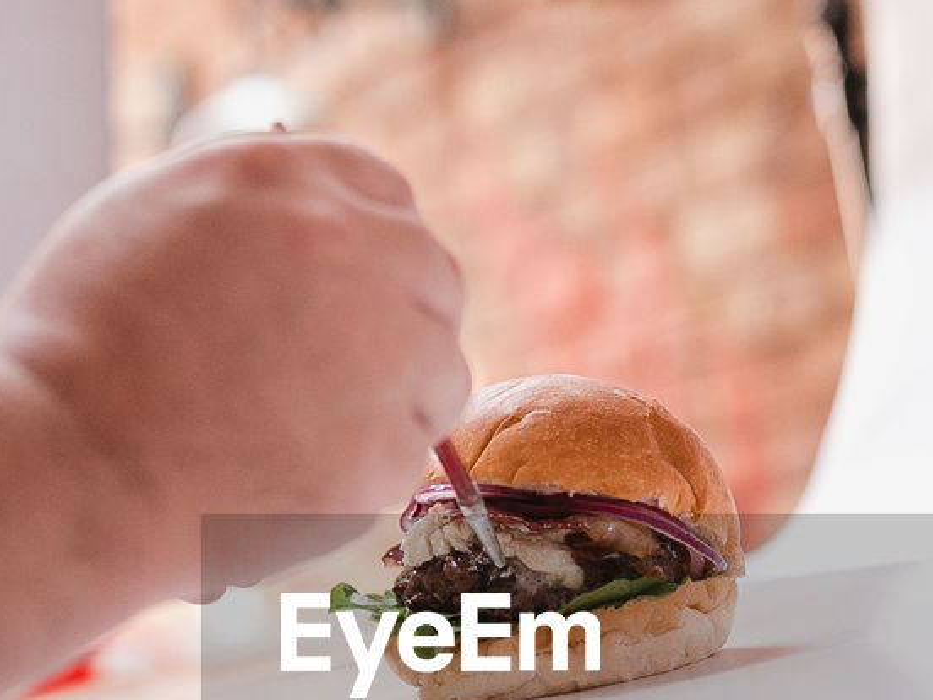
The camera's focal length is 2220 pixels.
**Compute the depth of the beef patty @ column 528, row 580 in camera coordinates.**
23.5 in

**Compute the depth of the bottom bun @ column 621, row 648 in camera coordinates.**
22.7 in

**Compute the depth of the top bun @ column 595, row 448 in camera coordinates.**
23.6 in

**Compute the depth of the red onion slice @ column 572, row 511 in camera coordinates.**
23.6 in

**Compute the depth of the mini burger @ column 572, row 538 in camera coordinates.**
23.9 in

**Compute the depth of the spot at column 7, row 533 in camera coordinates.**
15.8 in

